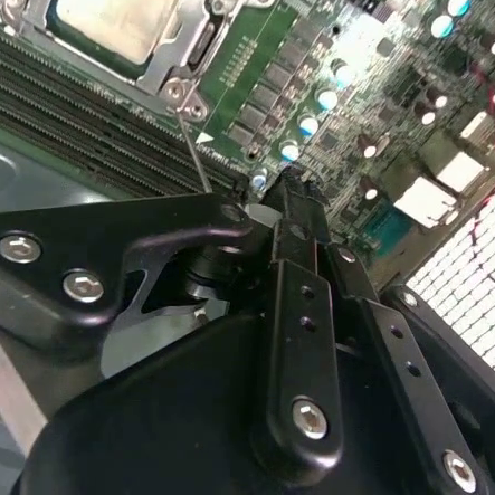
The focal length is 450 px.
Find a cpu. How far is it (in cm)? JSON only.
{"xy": [121, 5], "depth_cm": 16.8}
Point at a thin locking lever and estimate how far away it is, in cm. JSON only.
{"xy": [193, 149], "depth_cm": 20.5}
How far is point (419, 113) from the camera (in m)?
0.190
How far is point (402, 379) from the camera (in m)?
0.078
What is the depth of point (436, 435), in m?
0.069
